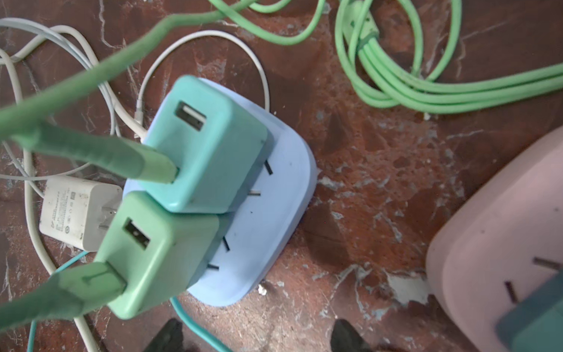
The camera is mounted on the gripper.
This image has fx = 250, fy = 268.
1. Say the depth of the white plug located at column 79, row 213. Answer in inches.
6.4 in
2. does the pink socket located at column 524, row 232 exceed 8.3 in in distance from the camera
No
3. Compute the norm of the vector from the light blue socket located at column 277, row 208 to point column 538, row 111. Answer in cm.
11.9 cm
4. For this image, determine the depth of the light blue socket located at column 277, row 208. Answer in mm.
119 mm
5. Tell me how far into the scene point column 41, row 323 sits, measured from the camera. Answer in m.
0.205 m
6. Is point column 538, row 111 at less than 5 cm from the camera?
No
